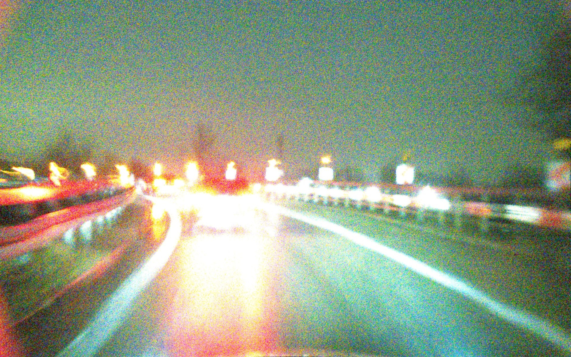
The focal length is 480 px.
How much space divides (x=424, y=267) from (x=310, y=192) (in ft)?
58.4

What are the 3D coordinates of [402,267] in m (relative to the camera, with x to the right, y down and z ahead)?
(1.80, 1.41, 7.69)

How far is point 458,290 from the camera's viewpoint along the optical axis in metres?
6.46

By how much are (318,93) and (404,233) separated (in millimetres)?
13613

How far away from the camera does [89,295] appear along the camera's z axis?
599cm

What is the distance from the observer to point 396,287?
21.1 ft

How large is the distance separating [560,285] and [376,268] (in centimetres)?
257

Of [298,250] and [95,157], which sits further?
[95,157]

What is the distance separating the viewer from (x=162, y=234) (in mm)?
11689

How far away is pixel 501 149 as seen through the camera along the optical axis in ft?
34.1

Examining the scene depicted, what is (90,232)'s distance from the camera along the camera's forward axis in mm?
10476

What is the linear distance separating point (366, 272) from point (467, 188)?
7247 millimetres

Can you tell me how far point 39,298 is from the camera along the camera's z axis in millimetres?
5409

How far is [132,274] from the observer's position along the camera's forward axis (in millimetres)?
6987

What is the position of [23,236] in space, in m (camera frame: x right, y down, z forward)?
(-3.27, 0.72, 5.88)

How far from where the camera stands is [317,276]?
23.3 feet

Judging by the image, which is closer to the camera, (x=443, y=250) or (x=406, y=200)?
(x=443, y=250)

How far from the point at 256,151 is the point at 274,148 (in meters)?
1.20

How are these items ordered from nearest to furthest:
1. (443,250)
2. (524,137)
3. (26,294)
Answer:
(26,294) → (443,250) → (524,137)

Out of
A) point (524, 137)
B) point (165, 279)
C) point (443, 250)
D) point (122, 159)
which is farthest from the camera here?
point (122, 159)

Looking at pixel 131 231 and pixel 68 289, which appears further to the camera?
pixel 131 231

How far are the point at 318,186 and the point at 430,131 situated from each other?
900 centimetres

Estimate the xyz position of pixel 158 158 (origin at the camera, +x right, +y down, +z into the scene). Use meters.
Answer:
(-14.37, -1.75, 52.43)
